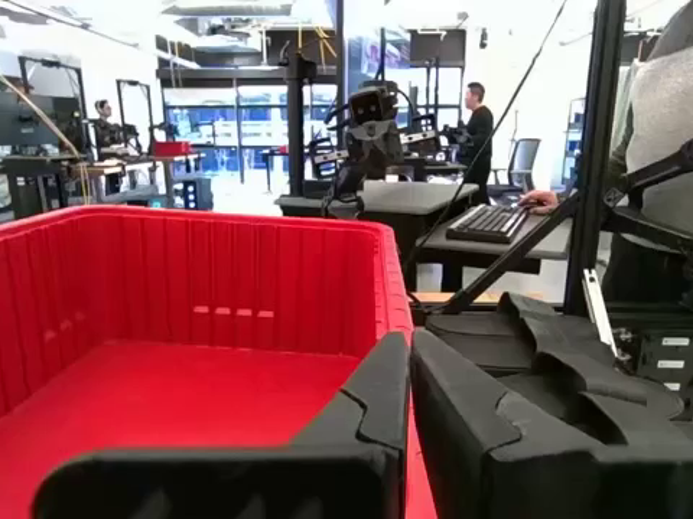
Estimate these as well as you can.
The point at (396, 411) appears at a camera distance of 2.7 inches.
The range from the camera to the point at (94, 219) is 25.5 inches.
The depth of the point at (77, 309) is 24.1 inches.
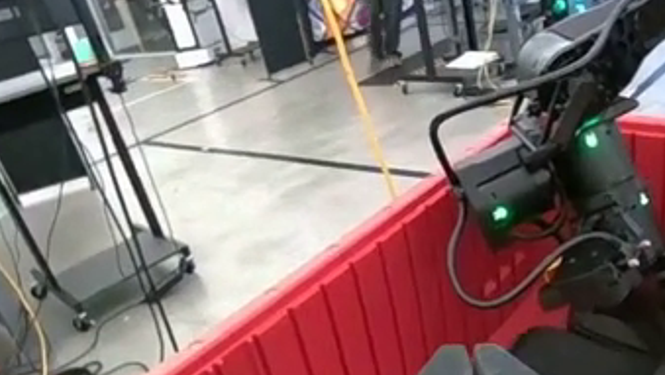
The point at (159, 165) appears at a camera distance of 182.1 inches.
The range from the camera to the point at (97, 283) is 110.1 inches.
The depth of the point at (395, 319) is 19.6 inches.
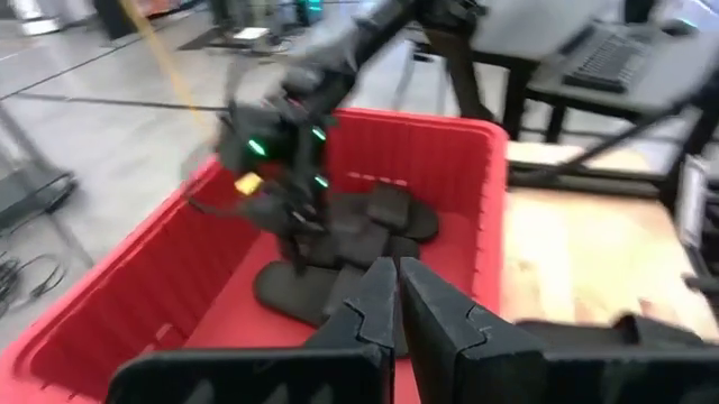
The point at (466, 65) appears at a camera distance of 23.1 inches.
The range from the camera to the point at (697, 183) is 25.1 inches.
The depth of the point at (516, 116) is 43.3 inches.
